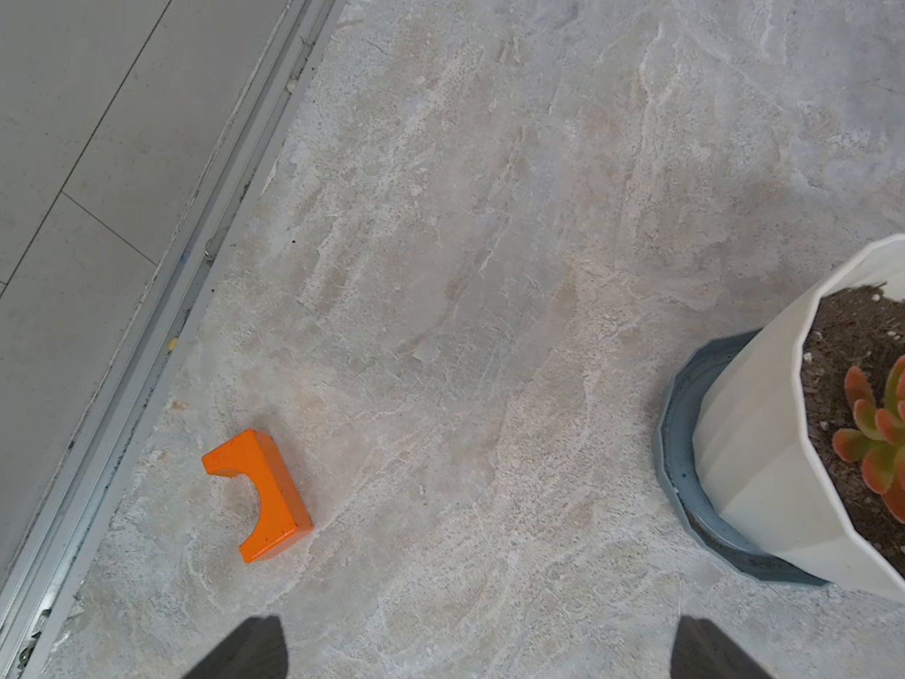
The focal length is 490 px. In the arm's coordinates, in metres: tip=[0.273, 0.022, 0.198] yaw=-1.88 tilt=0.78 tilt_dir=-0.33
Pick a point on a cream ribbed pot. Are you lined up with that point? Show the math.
Cream ribbed pot: pixel (765, 445)
Where the gripper would land if lowered vertically: (472, 563)
Gap right in the picture ~ 0.115 m
Gap up in the picture ~ 0.046 m
Picture right, in the arm's axes = (cos(yaw), sin(yaw)) = (cos(-1.88), sin(-1.88)) = (-0.304, -0.953)
Picture up, in the arm's axes = (-sin(yaw), cos(yaw)) = (0.953, -0.304)
Move = gap right * picture right + gap up * picture up = 0.115 * (-0.304, -0.953) + 0.046 * (0.953, -0.304) = (0.009, -0.124) m
Target = tip + move = (0.273, 0.022) + (0.009, -0.124) = (0.282, -0.102) m
Length of the move = sqrt(0.009**2 + (-0.124)**2) = 0.124 m
Lined up (within 0.02 m)? 0.124 >= 0.02, so no
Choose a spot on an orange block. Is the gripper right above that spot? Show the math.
Orange block: pixel (278, 492)
Where the gripper would land if lowered vertically: (472, 563)
Gap right in the picture ~ -0.102 m
Gap up in the picture ~ 0.034 m
Picture right, in the arm's axes = (cos(yaw), sin(yaw)) = (cos(-1.88), sin(-1.88)) = (-0.304, -0.953)
Picture up, in the arm's axes = (-sin(yaw), cos(yaw)) = (0.953, -0.304)
Move = gap right * picture right + gap up * picture up = -0.102 * (-0.304, -0.953) + 0.034 * (0.953, -0.304) = (0.063, 0.087) m
Target = tip + move = (0.273, 0.022) + (0.063, 0.087) = (0.336, 0.109) m
Length of the move = sqrt(0.063**2 + 0.087**2) = 0.107 m
Lined up (within 0.02 m)? 0.107 >= 0.02, so no
